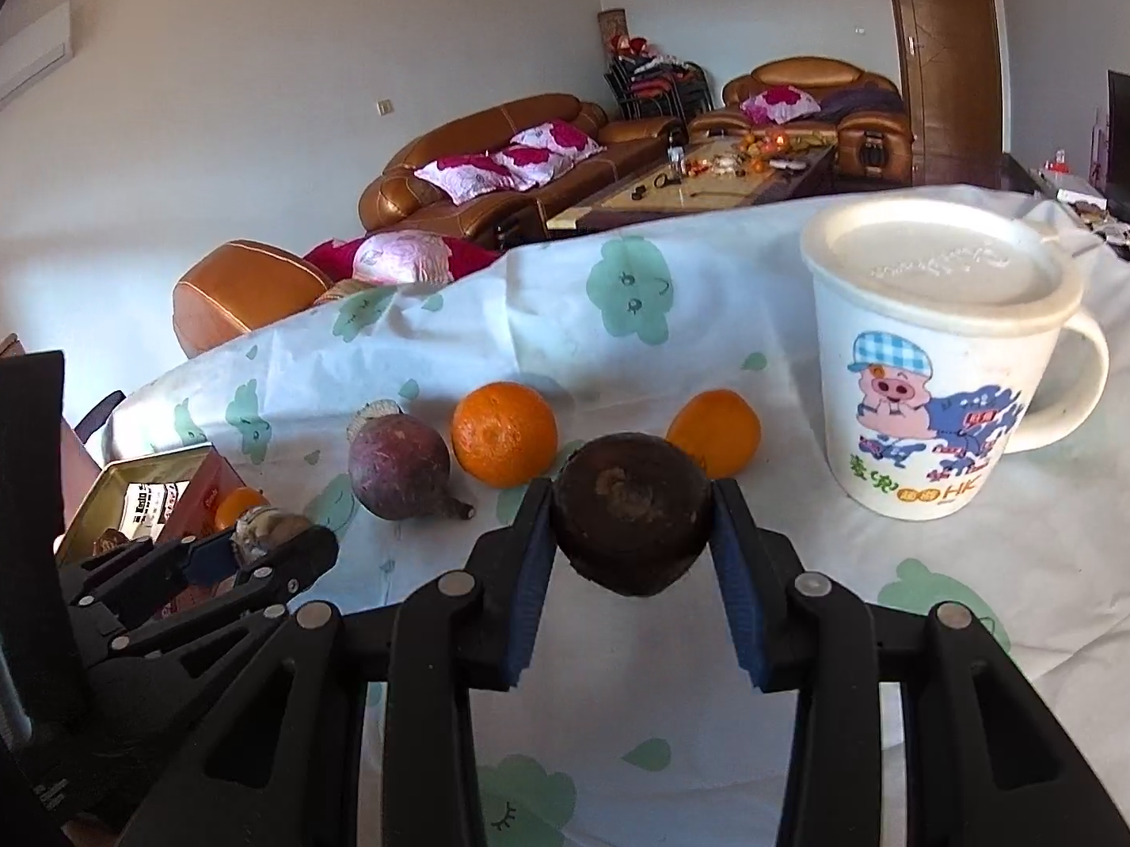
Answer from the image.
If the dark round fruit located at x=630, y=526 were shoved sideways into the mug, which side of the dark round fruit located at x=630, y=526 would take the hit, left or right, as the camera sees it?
right
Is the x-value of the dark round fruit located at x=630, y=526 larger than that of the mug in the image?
no
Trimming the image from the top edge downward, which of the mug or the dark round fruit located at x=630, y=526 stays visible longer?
the dark round fruit
